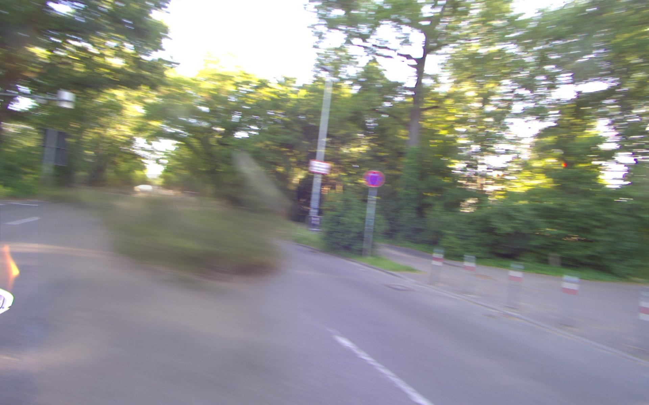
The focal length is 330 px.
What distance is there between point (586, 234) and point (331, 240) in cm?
1137

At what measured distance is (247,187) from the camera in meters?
28.3

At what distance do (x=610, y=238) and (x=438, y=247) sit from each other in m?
7.08

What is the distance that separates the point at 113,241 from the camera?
9.28 metres

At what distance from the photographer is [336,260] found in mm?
12206

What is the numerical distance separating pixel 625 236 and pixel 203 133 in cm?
3280

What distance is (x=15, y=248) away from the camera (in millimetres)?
7054

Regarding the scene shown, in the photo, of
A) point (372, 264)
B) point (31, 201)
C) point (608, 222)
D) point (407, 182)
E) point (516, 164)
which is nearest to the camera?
point (372, 264)

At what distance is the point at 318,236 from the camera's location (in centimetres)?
1596

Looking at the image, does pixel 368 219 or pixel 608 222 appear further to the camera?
pixel 608 222

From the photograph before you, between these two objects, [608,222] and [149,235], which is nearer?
[149,235]

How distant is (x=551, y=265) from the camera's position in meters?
15.2

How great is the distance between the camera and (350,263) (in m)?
11.9

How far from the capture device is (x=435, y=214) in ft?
55.3

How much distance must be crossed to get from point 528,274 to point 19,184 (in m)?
31.1

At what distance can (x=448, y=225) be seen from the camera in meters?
17.2

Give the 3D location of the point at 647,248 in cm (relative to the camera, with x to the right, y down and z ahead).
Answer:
(1443, 159, 1497)

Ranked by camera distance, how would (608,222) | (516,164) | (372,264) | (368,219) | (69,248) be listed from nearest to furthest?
(69,248)
(372,264)
(368,219)
(608,222)
(516,164)

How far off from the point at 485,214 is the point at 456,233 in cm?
163

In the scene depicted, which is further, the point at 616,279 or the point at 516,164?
the point at 516,164

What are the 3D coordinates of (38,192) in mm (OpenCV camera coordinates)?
(-21816, -1383, 25297)

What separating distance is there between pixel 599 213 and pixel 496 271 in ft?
16.8

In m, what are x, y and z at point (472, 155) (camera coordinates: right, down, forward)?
(8.94, -3.30, 20.40)
